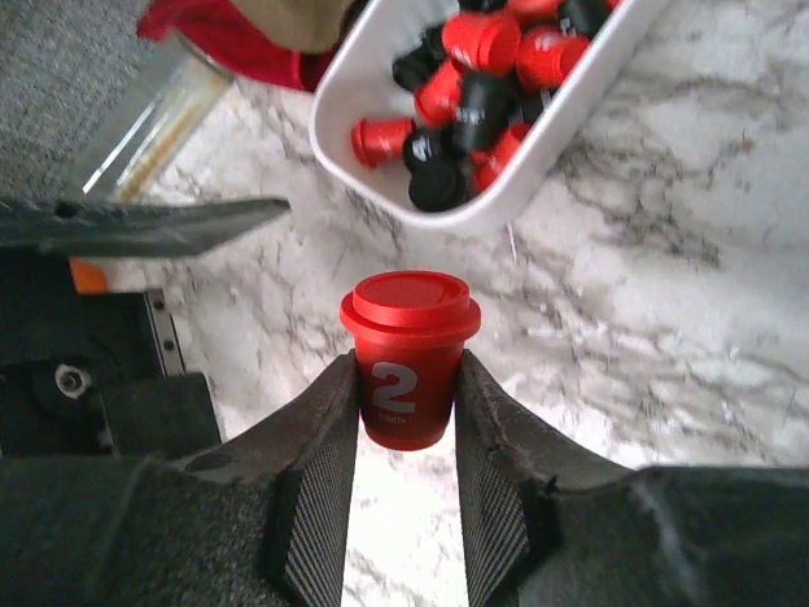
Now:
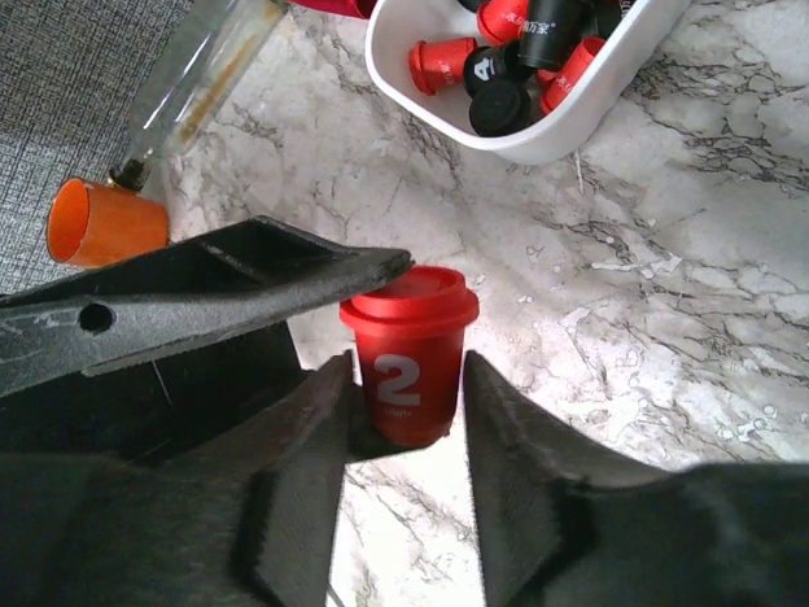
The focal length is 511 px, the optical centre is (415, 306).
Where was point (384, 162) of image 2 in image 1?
[328, 230]
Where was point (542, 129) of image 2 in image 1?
[475, 209]
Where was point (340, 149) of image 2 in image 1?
[285, 217]
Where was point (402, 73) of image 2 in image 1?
[345, 148]
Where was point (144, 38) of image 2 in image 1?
[86, 102]
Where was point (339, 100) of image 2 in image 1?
[283, 169]
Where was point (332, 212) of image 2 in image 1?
[278, 277]
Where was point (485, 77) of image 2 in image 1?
[423, 157]
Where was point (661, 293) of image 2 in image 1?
[592, 358]
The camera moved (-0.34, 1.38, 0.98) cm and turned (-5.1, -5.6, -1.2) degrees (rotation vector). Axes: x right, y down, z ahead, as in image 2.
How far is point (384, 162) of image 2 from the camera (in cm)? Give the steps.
Same point in image 1: (328, 230)
Lens distortion: small
Corrected for the turn = (328, 230) rotated by (5.1, 5.6, 1.2) degrees = (380, 183)
Disparity in y = 183 - 162 = 21 px
Pixels from centre = 183 - 306 = -123 px
Depth = (focal length * move down - pixels from centre * move ahead) / disparity = (511 * 1.38 - (-123) * 0.98) / 21 = (705.18 - (-120.54)) / 21 = 825.72 / 21 = 39.3 cm
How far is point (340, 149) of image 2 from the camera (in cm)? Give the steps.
Same point in image 1: (285, 217)
Lens distortion: small
Corrected for the turn = (285, 217) rotated by (5.1, 5.6, 1.2) degrees = (337, 169)
Disparity in y = 169 - 149 = 20 px
Pixels from centre = 169 - 306 = -137 px
Depth = (focal length * move down - pixels from centre * move ahead) / disparity = (511 * 1.38 - (-137) * 0.98) / 20 = (705.18 - (-134.26)) / 20 = 839.44 / 20 = 42.0 cm
